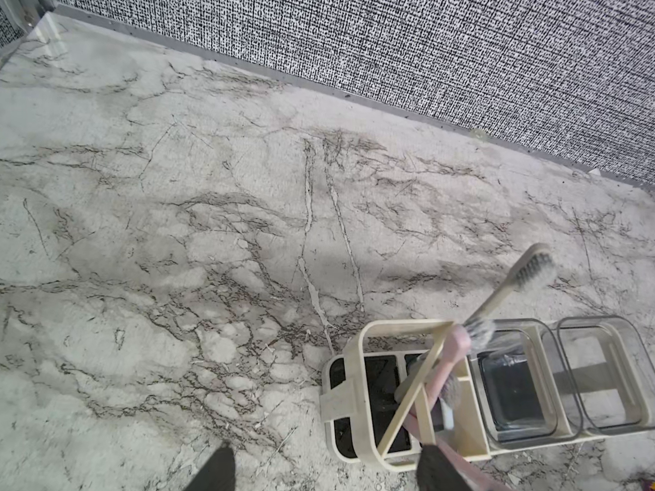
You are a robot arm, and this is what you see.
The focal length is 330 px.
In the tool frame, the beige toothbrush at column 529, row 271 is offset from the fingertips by 94 mm to the right, 20 mm up and 74 mm forward.
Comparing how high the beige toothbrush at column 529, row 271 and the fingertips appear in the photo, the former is higher.
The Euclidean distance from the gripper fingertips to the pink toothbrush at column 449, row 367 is 119 mm.
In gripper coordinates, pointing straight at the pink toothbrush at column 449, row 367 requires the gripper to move down.
